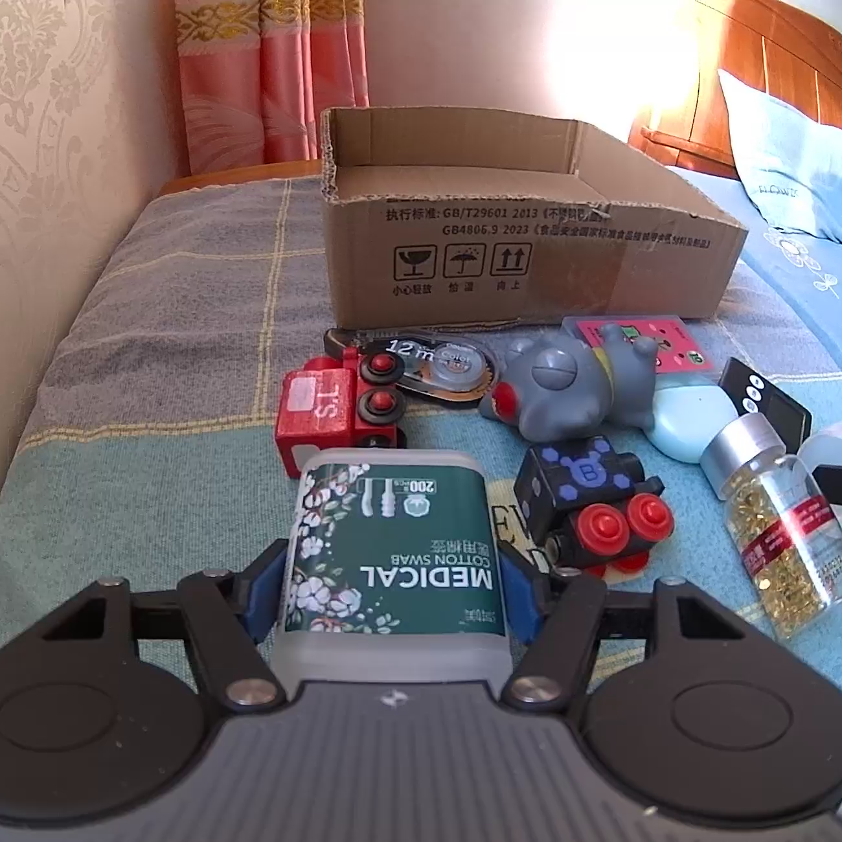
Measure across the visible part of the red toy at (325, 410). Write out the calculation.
True span ~ 4.9 cm
Opposite edges: (275, 426), (396, 389)
Span in the image = sqrt((396 - 275)**2 + (426 - 389)**2) = 127 px
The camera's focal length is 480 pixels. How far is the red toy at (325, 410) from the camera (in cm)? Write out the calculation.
Distance from the camera = focal length * true span / span in the image = 480 * 4.9 / 127 = 18.5 cm
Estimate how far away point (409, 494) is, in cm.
13.8
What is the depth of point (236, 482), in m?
0.193
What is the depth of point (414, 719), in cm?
5.4
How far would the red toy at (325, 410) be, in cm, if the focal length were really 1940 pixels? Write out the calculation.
Distance from the camera = focal length * true span / span in the image = 1940 * 4.9 / 127 = 74.9 cm
